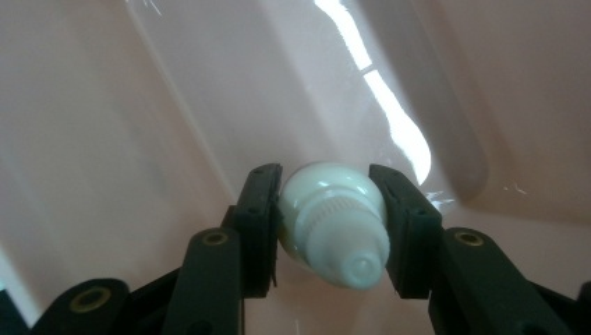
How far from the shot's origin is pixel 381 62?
0.171m

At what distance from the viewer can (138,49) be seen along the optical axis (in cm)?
17.7

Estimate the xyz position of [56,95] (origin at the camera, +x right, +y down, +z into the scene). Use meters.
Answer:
(-0.143, -0.043, 0.180)

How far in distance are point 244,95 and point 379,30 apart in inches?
3.33

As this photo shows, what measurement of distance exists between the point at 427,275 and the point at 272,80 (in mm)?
134

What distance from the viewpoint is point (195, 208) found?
0.612 ft

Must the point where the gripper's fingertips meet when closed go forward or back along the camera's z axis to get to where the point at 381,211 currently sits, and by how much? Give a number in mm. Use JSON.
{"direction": "back", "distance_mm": 29}

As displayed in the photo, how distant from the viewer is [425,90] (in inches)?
6.75

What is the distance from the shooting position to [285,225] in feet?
0.271

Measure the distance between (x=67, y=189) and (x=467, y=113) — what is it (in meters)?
0.242

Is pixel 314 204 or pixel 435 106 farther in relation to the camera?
pixel 435 106

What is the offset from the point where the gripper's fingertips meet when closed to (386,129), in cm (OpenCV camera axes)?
(4.4, -2.9, 6.3)

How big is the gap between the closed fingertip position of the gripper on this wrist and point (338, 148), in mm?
69

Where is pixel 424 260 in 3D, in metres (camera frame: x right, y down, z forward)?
(0.032, 0.023, 0.074)

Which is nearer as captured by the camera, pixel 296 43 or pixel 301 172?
pixel 301 172

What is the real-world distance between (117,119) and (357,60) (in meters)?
0.146

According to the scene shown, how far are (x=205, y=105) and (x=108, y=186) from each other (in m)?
0.080

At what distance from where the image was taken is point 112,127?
0.182 meters

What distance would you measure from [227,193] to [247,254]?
0.376ft

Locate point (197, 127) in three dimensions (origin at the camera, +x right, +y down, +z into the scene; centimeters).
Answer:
(-5.8, -2.4, 18.0)

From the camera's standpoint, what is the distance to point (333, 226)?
0.068 metres

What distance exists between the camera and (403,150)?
176mm

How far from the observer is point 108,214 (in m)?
0.188

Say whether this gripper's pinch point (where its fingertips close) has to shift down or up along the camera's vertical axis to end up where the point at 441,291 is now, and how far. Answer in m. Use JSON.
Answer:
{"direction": "down", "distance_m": 0.022}

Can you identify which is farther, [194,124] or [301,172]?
[194,124]
